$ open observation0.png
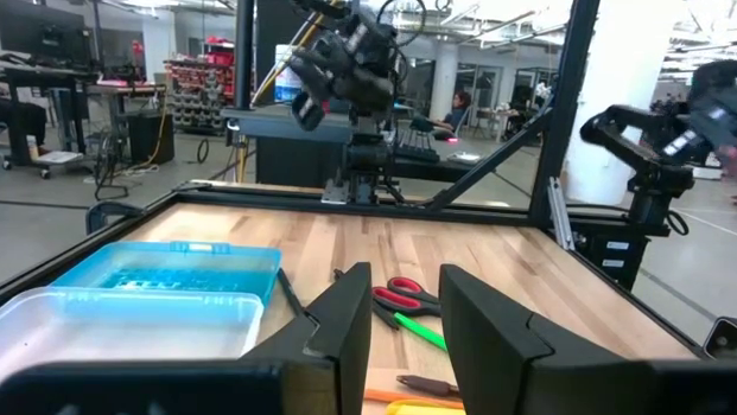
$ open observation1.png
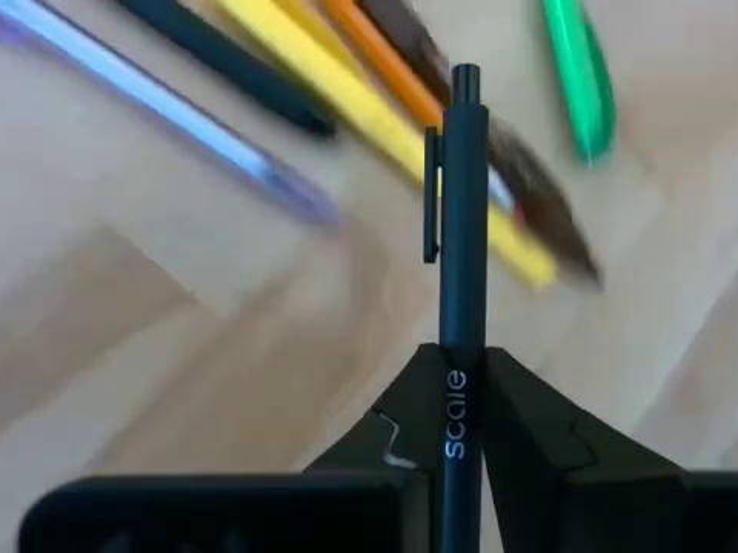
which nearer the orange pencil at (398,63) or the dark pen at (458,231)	the dark pen
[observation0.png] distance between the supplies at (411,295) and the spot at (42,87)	139.0 in
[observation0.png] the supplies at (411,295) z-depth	17.5 in
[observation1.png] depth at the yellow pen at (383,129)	6.2 in
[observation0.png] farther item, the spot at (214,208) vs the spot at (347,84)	the spot at (214,208)
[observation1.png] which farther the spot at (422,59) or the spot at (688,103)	the spot at (688,103)
